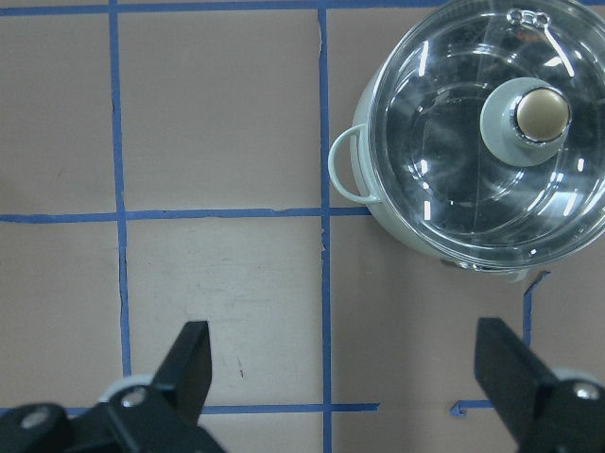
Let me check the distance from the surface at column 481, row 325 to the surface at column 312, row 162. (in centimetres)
39.3 centimetres
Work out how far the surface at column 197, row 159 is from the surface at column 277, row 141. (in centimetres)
9.6 centimetres
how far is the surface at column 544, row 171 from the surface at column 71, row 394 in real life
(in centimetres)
58.6 centimetres
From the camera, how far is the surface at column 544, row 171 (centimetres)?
42.9 centimetres
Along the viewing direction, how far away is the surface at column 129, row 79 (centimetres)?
50.8 centimetres
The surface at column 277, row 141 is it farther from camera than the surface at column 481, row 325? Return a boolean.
True
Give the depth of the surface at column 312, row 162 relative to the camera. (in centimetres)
51.5 centimetres
